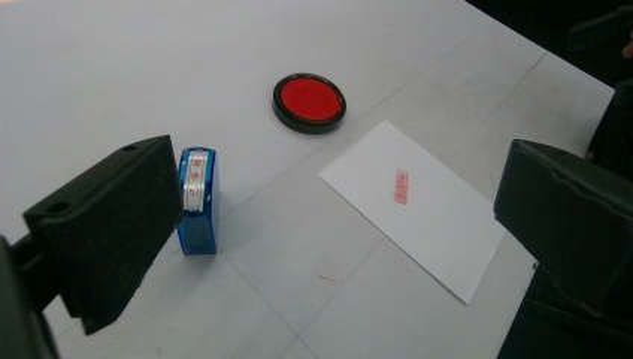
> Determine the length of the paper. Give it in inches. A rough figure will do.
6 in
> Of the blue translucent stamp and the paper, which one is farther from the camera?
the paper
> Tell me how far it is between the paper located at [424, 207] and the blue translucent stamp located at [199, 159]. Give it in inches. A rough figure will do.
7 in
